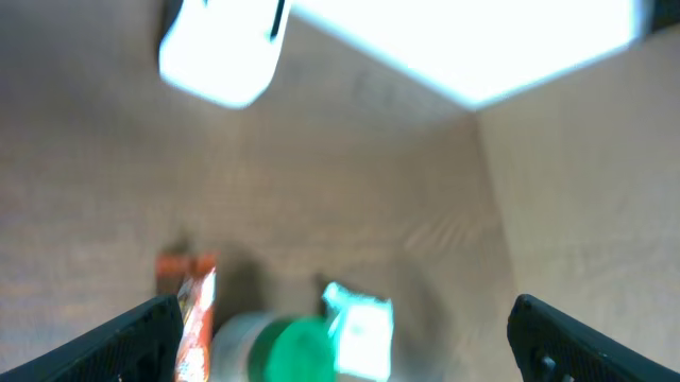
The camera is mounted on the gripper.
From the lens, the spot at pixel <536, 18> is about 588mm away.
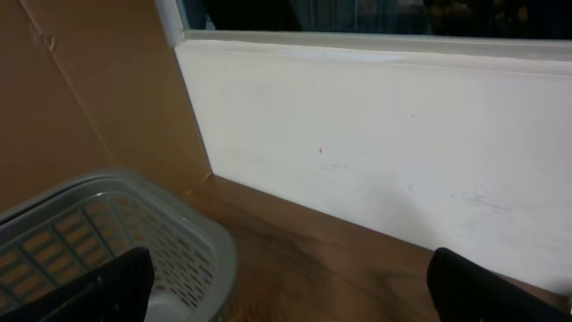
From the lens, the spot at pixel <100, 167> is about 562mm away.
